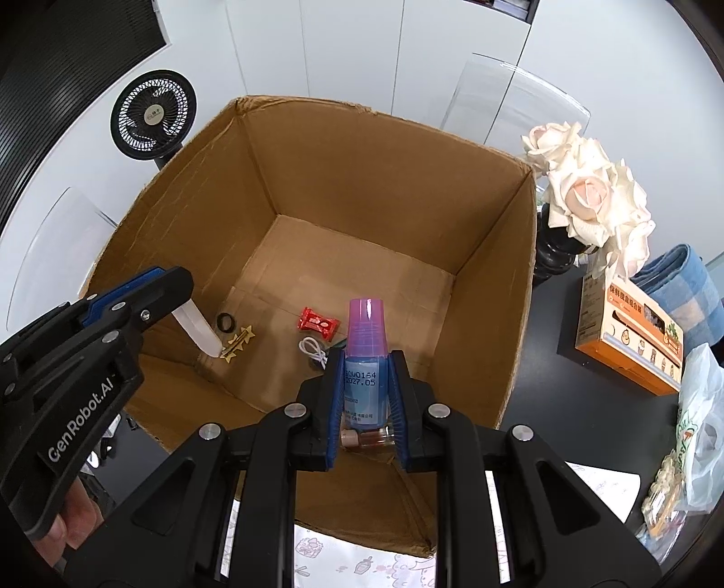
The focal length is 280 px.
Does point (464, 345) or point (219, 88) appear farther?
point (219, 88)

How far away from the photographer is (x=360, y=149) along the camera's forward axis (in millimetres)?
237

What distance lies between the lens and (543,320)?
0.36 m

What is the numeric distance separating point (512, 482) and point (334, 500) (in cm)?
11.9

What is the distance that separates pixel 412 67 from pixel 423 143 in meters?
0.94

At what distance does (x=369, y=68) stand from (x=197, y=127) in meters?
1.10

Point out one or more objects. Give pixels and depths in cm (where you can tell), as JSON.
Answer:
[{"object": "red candy", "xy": [318, 323], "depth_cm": 32.8}, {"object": "plastic bag", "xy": [697, 435]}, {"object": "blue spray bottle", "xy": [364, 376], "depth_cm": 11.0}, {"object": "orange carton", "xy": [628, 330]}, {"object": "blue checked cloth", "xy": [683, 289]}, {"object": "gold star clip", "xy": [237, 346], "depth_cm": 32.4}]

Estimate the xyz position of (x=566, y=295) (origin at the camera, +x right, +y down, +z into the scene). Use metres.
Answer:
(0.342, 0.015, 0.378)

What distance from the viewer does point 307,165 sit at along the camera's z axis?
0.926 feet

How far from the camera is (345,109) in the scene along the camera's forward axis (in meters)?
0.20

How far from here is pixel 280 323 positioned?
340 mm

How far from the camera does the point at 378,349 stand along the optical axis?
114mm

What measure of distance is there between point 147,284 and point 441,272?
340mm

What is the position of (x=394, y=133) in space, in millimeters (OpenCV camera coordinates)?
(26, -127, 207)

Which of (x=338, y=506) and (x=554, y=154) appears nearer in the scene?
(x=338, y=506)

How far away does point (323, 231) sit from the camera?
0.39 m

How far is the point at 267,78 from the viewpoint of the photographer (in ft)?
3.45

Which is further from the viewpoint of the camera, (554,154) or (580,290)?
(580,290)
